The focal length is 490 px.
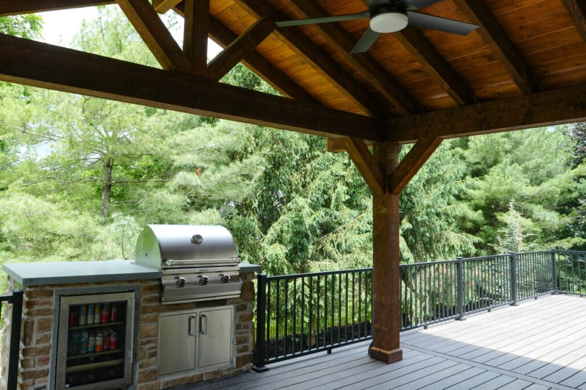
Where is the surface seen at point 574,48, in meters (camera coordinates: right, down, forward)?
(2.22, -1.17, 4.00)

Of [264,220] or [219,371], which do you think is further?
[264,220]

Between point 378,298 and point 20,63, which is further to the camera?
point 378,298

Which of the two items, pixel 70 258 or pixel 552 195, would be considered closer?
pixel 70 258

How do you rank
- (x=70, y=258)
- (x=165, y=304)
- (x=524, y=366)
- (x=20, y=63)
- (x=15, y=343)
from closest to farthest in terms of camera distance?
(x=20, y=63), (x=15, y=343), (x=165, y=304), (x=524, y=366), (x=70, y=258)

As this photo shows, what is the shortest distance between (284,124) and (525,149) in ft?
42.2

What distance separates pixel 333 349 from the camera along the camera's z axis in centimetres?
577

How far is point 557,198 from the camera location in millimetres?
15014

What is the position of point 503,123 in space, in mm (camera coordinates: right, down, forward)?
(1917, -663, 4619)

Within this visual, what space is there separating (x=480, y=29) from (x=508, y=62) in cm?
48

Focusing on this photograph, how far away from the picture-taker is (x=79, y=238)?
852 cm

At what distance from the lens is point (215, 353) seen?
4564 millimetres

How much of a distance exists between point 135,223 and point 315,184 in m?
4.14

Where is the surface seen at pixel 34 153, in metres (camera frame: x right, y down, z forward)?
(-5.24, -0.83, 9.41)

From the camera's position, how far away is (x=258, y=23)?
4090mm

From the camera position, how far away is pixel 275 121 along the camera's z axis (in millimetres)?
4308

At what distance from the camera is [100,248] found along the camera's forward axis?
848 cm

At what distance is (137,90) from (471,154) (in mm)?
13681

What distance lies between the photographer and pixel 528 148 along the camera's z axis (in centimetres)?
1516

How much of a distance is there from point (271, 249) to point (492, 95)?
639cm

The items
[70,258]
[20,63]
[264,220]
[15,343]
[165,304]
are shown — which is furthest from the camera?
[264,220]

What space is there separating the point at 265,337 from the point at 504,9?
3.76m

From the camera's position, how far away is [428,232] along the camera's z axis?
12.9 metres
